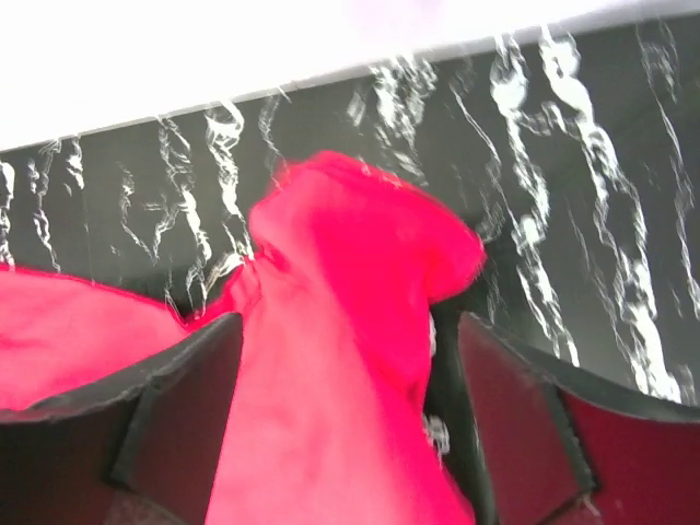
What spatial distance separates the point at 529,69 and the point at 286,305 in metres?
0.24

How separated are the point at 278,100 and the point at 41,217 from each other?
0.740 feet

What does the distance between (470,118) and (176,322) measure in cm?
27.0

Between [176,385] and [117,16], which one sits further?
[117,16]

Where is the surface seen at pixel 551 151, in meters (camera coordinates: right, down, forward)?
(0.142, -0.083, 0.305)

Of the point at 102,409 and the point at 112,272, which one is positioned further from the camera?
the point at 112,272

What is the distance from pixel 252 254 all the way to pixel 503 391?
0.26 m

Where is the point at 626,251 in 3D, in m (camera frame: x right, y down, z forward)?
(0.190, -0.011, 0.296)

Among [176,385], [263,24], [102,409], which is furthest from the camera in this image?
[263,24]

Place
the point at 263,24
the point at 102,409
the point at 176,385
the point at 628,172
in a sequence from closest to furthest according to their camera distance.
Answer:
the point at 102,409, the point at 176,385, the point at 628,172, the point at 263,24

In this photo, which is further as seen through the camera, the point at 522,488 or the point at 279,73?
the point at 279,73

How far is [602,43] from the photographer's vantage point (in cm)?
30.3

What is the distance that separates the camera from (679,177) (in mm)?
293

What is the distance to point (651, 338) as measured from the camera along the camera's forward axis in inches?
11.50

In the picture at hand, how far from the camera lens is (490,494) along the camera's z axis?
303 mm

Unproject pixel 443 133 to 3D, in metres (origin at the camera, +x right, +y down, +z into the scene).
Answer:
(0.066, -0.099, 0.316)

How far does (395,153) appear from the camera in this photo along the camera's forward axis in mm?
321

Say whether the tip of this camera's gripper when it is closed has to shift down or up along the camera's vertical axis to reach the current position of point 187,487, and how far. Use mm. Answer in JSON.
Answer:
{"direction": "down", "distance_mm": 32}

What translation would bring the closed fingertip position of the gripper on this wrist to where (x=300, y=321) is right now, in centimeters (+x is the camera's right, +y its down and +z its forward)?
(-3.5, 1.7, 13.9)

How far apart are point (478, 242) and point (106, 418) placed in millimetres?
274

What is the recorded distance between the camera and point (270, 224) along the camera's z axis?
0.933 feet

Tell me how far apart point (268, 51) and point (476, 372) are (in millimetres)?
301

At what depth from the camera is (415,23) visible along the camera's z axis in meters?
0.31

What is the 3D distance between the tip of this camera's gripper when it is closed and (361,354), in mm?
124

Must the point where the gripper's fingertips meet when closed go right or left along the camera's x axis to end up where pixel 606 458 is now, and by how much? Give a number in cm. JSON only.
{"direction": "right", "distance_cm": 3.9}

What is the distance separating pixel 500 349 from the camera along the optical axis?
0.352 ft

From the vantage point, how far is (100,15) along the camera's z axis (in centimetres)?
35.3
